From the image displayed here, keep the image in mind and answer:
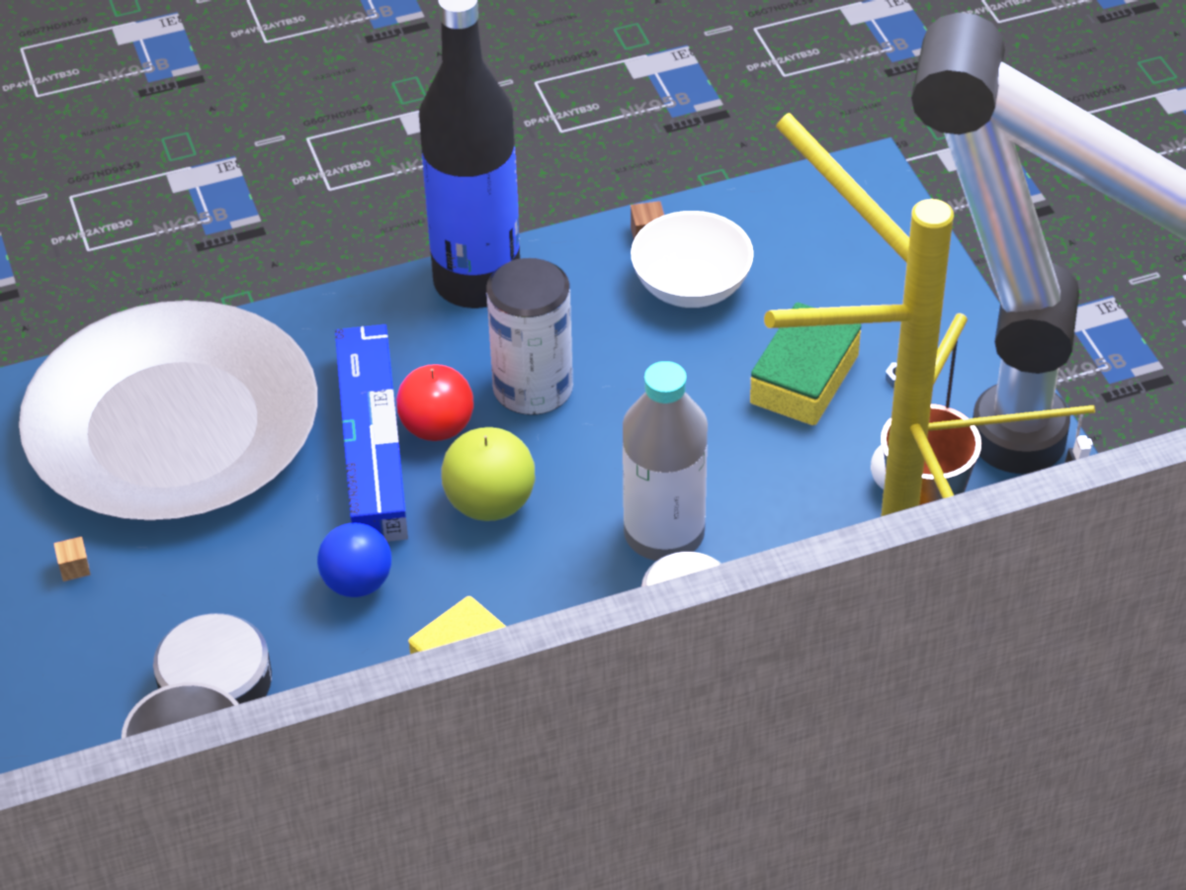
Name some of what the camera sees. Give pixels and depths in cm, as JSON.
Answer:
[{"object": "bottle", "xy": [467, 164], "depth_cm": 210.6}]

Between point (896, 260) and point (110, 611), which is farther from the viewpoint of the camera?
point (896, 260)

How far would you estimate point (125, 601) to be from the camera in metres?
2.022

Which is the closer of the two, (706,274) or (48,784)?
(48,784)

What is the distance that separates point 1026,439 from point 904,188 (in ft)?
1.113

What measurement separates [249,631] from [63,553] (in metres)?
0.177

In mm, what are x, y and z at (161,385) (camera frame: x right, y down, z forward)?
(-357, -49, 2169)

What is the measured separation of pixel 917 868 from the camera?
1.554 meters

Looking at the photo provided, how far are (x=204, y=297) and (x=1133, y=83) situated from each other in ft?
4.350

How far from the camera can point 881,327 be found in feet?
7.234

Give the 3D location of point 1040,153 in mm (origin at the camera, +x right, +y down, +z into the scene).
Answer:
(322, -210, 1888)

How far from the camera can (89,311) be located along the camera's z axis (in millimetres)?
3402

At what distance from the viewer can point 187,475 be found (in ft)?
6.896

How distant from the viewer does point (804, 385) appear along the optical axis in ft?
6.926

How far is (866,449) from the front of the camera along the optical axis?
211.4 centimetres

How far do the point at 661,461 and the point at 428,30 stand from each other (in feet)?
6.367

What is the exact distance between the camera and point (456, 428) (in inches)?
82.77

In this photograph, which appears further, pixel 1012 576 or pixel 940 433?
pixel 940 433
